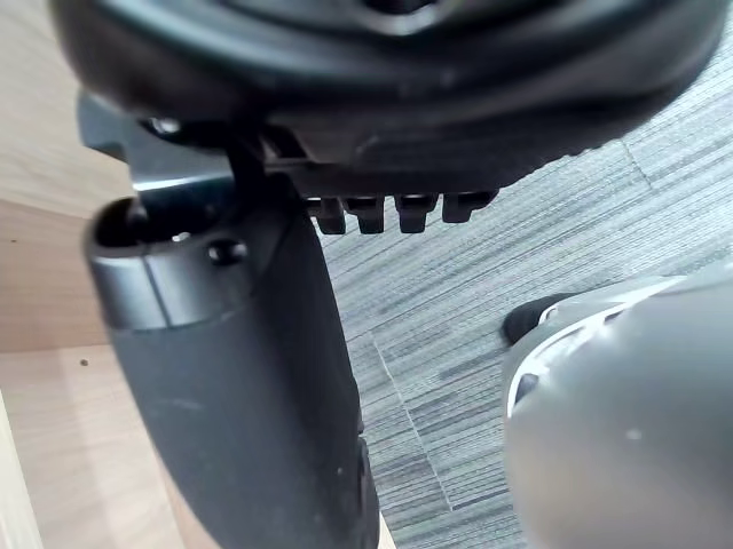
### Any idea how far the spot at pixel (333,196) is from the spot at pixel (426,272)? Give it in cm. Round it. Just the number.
53

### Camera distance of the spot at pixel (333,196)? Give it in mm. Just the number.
75

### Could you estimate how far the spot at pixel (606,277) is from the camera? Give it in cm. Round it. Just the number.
51

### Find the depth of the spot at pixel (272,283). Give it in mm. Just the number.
50

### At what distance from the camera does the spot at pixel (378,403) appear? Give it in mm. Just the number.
601

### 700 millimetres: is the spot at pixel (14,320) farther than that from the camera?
nope

